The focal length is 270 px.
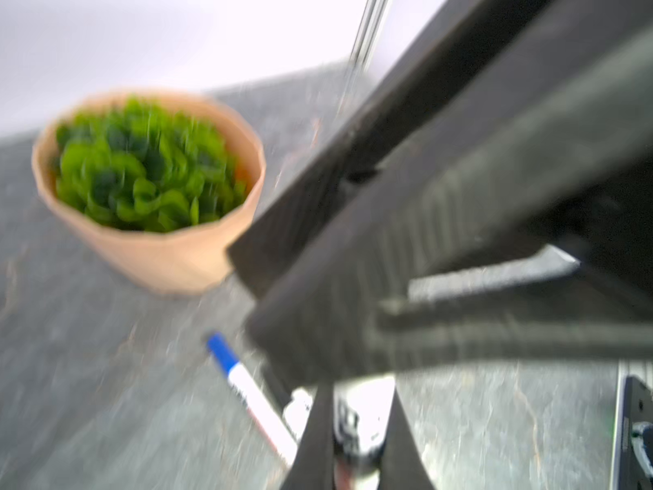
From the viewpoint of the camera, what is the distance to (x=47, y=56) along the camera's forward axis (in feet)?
1.014

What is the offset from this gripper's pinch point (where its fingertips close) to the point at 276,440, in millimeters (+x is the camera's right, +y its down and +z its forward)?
(-49, 107, 150)

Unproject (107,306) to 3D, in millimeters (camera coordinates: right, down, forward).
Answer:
(-199, 53, 272)

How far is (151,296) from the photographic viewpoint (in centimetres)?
28.4

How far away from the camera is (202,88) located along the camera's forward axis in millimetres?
440

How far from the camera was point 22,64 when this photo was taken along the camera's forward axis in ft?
0.987

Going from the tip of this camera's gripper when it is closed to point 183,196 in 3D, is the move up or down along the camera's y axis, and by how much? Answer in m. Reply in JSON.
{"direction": "up", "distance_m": 0.083}

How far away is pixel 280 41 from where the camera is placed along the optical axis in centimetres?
48.8

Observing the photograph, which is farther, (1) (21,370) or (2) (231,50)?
(2) (231,50)

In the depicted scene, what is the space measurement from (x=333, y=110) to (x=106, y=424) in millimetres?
512

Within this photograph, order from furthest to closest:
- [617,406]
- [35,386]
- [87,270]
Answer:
[617,406], [87,270], [35,386]

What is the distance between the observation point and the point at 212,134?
251mm

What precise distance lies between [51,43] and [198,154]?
0.224 meters

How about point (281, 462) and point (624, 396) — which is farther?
point (624, 396)

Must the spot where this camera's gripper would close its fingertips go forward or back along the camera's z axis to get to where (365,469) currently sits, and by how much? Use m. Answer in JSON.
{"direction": "back", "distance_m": 0.032}

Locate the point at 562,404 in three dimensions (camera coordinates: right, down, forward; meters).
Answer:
(0.304, 0.192, 0.332)

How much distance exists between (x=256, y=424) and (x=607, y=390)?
0.475 meters

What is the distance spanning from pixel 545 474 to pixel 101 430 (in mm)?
426

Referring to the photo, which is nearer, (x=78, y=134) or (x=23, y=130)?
(x=78, y=134)

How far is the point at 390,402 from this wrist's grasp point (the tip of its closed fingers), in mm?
28

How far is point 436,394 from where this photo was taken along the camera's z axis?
0.301 m

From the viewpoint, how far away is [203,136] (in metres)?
0.247

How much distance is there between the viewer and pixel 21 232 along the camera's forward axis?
0.942ft

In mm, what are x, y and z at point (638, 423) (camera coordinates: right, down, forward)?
(418, 224, 337)

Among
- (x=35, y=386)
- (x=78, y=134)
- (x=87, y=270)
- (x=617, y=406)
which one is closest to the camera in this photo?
(x=78, y=134)

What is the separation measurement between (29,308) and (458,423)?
41.8 centimetres

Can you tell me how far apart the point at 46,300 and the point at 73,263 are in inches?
1.41
